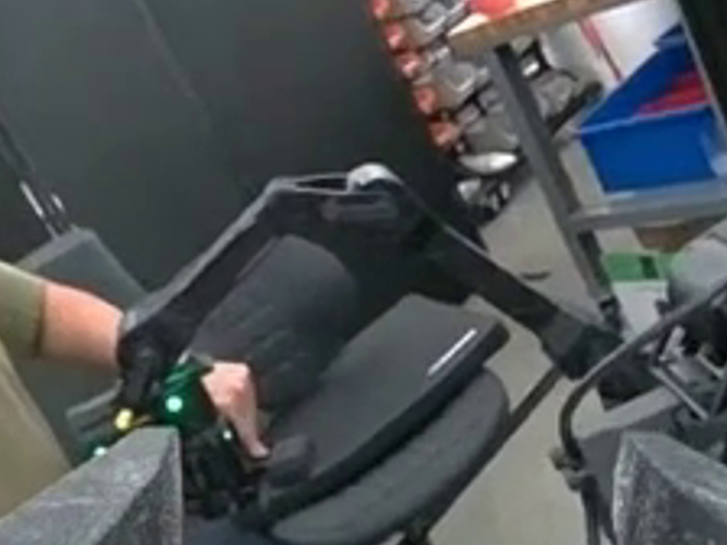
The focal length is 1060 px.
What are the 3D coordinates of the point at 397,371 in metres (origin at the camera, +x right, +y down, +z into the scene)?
(0.054, 0.169, 1.786)

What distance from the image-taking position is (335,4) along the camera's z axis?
3.030 metres

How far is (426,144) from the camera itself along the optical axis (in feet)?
10.400

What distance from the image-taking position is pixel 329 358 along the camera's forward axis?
6.550ft

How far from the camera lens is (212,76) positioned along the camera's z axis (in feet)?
8.638

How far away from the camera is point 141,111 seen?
8.008 ft

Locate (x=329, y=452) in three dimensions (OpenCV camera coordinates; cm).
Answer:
(-5.8, 28.9, 167.6)

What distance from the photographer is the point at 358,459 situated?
5.305ft

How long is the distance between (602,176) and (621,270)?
0.215m

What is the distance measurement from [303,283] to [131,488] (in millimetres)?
1953

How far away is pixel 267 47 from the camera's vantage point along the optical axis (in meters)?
2.801

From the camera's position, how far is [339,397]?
72.01 inches

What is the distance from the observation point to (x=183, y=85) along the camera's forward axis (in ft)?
8.375

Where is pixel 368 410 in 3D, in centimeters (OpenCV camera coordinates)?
(0.4, 22.7, 171.7)
